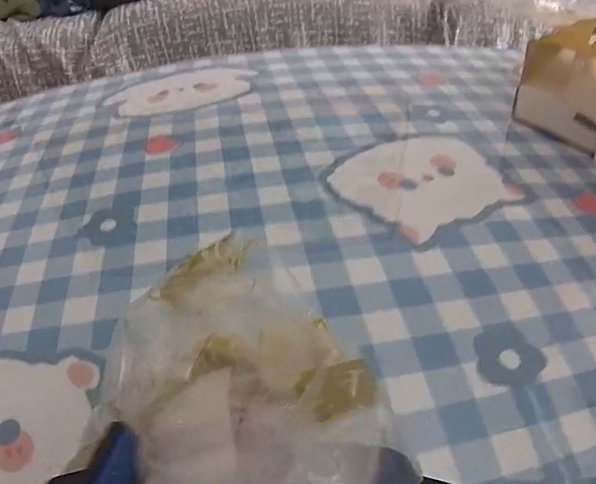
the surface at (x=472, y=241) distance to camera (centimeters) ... 21
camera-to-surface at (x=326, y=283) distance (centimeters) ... 19
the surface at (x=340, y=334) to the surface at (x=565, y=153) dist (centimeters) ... 21
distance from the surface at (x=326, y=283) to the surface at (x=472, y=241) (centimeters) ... 7
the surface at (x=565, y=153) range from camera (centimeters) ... 28
